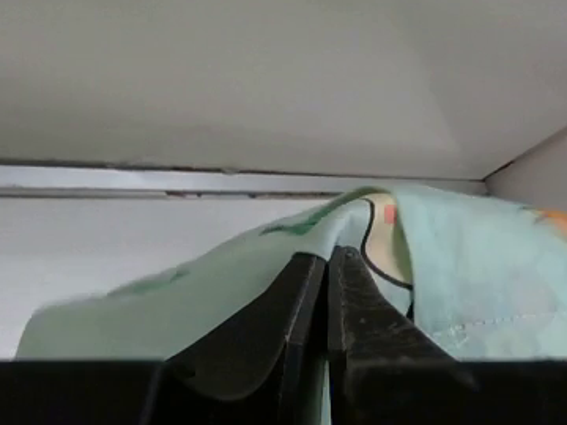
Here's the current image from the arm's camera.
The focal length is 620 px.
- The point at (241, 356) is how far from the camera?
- From where the picture was taken, the point at (241, 356) is about 8.2 cm away.
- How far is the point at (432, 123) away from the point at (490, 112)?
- The point at (432, 123) and the point at (490, 112) sit about 7.7 cm from each other.
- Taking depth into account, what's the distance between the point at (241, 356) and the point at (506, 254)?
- In the real scene, the point at (241, 356) and the point at (506, 254) are separated by 10.2 cm, point to point.
